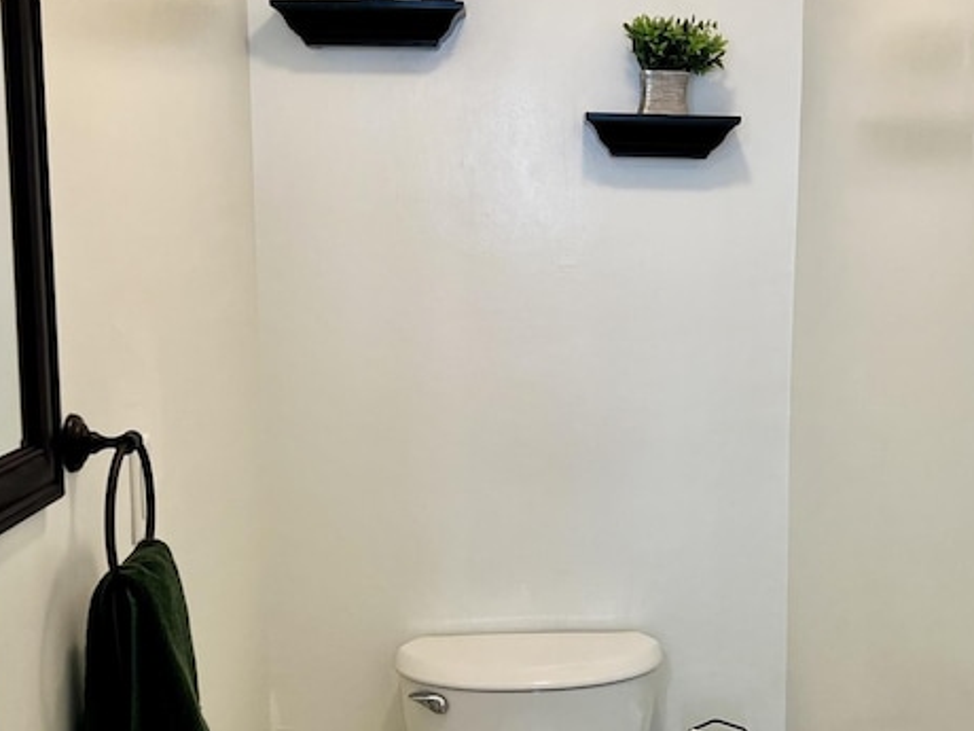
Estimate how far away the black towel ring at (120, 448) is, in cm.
136.7
